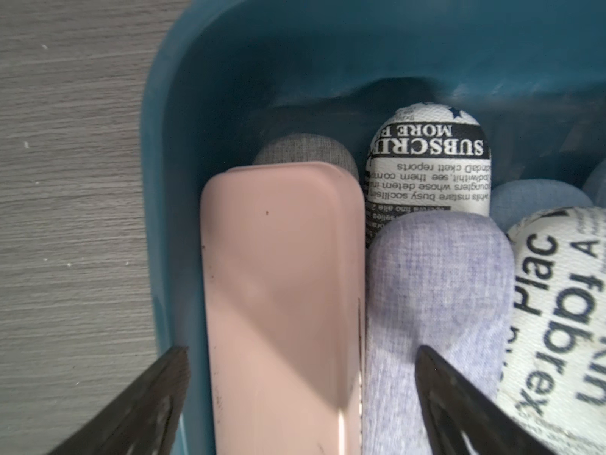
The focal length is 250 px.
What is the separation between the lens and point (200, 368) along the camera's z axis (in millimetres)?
112

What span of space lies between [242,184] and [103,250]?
0.129 meters

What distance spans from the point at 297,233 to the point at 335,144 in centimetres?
6.0

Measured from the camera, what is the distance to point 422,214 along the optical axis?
103 millimetres

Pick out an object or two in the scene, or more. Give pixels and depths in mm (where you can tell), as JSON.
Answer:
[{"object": "lavender case", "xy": [436, 296], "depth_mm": 95}, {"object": "box wall", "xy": [175, 197]}, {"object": "pink case", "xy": [278, 275], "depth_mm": 92}]

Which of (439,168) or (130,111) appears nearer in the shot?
(439,168)

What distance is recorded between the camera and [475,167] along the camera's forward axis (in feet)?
0.390

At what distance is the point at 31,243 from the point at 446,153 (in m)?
0.245

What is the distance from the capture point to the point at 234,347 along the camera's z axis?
0.105 metres

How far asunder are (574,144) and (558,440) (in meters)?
0.143

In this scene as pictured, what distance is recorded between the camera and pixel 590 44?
0.354ft

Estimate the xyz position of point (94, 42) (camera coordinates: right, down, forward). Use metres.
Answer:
(-0.119, -0.099, 0.137)

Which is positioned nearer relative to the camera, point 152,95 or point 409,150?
point 152,95

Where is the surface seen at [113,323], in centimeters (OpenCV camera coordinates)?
(-12.8, 6.1, 16.9)

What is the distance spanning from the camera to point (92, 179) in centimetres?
15.1

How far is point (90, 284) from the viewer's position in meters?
0.163

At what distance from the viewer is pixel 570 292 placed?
10.5 centimetres

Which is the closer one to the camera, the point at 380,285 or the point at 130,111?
the point at 380,285
